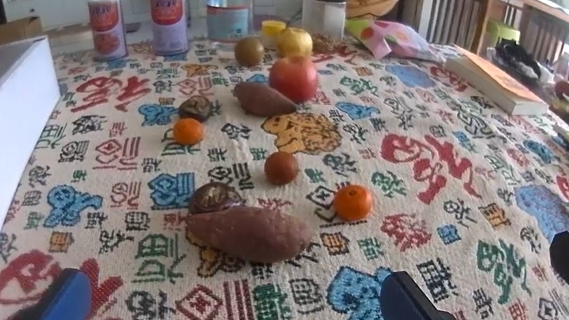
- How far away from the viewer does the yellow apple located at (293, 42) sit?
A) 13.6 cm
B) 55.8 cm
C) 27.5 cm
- B
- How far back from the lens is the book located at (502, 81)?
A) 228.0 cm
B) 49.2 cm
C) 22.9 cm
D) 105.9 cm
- B
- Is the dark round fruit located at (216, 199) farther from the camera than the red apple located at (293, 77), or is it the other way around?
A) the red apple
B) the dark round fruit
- A
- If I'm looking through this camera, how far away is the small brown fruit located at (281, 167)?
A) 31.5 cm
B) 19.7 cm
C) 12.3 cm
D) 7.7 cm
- A
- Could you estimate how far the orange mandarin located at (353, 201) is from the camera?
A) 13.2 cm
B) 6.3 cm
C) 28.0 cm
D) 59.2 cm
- C
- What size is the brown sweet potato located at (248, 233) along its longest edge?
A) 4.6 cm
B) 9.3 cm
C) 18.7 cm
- B
